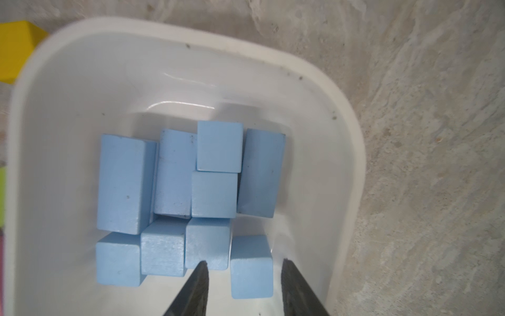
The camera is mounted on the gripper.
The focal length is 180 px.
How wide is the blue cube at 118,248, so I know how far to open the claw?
3.0cm

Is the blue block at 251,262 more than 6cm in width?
no

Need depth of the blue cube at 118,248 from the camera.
12.3cm

